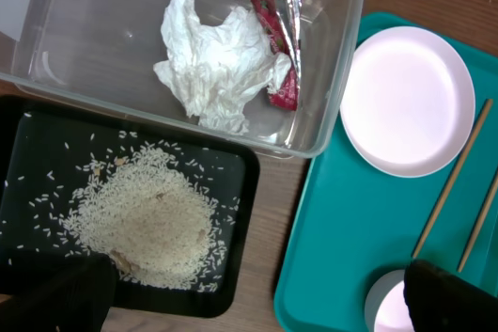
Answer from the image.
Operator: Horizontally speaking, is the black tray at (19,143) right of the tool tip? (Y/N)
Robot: N.
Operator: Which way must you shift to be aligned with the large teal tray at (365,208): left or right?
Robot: right
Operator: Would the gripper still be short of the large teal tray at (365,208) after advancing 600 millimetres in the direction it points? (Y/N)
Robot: N.
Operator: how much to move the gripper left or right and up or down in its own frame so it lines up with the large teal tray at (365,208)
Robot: Right by 135 millimetres and down by 151 millimetres.
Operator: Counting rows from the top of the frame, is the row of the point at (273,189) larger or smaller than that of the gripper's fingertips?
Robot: Smaller.
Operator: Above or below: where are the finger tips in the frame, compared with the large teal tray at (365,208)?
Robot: Below.
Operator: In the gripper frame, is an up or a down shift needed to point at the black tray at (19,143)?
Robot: Down.
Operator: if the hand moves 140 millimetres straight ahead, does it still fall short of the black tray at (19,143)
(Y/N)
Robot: Y.
